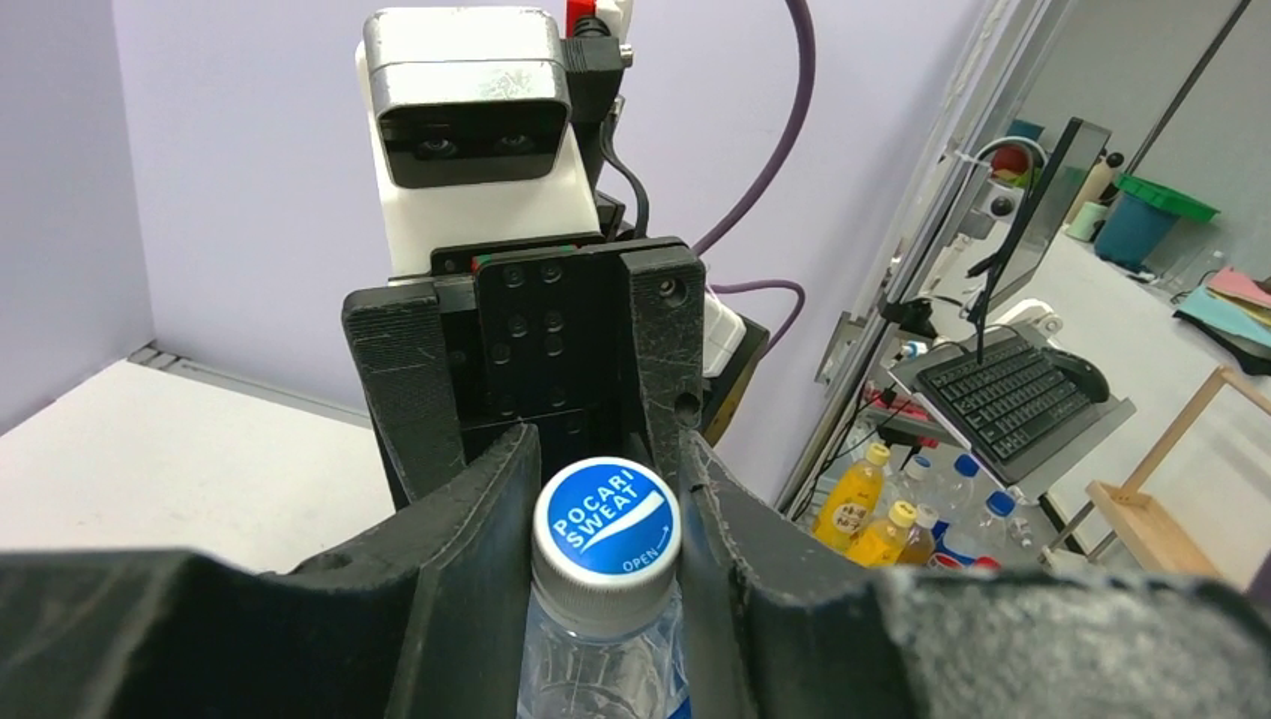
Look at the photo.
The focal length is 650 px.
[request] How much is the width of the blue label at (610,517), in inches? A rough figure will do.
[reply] It measures about 1 inch.
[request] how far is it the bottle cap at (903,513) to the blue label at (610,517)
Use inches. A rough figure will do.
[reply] 30 inches
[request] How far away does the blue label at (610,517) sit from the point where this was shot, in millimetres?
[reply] Maybe 122 millimetres.
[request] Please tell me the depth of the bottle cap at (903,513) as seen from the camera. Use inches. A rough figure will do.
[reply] I'd estimate 31 inches.
